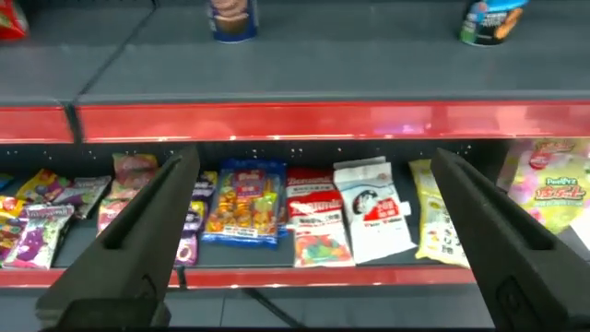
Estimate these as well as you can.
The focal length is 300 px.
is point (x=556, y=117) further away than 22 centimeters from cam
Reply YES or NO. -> YES.
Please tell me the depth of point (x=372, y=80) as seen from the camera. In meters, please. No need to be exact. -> Roughly 0.34 meters.
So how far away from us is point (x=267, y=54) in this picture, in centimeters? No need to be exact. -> Roughly 39 centimeters.
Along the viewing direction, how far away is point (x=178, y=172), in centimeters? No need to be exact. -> Roughly 11 centimeters.
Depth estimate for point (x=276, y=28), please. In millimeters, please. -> Roughly 444 millimeters.
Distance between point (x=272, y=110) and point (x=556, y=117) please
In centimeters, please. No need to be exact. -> Roughly 30 centimeters.
